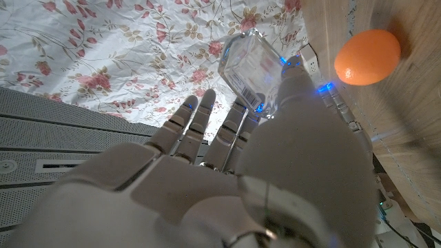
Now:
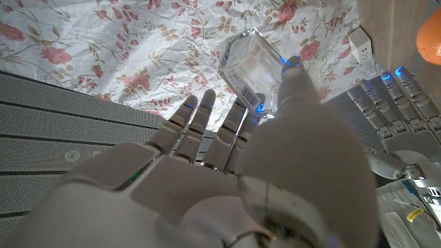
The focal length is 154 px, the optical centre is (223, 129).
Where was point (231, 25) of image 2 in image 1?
[197, 32]
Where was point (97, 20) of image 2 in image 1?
[43, 12]
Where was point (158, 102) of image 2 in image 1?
[120, 104]
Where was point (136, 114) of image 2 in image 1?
[95, 117]
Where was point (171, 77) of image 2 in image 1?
[136, 78]
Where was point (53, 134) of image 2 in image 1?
out of view
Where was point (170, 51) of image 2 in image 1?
[134, 52]
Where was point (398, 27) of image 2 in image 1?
[332, 49]
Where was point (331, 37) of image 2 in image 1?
[286, 50]
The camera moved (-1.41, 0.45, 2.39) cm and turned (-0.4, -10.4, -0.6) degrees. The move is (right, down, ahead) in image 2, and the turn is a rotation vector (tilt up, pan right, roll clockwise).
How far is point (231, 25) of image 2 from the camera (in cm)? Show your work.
Match in image 1: (197, 32)
Lens distortion: small, but non-square pixels can throw off triangulation
Depth by eye: about 47.0 cm
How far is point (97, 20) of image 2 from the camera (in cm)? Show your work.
Match in image 1: (43, 12)
Lens distortion: small, but non-square pixels can throw off triangulation
Depth by eye: about 40.9 cm
